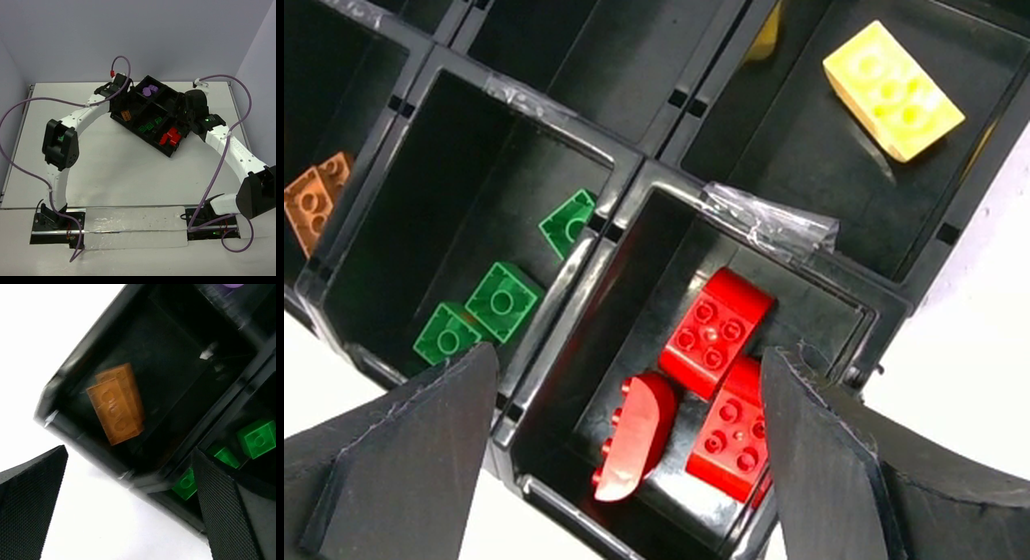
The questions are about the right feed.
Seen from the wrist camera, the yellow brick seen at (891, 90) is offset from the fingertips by 4.7 inches right.
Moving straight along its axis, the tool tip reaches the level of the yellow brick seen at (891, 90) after 7.1 inches.
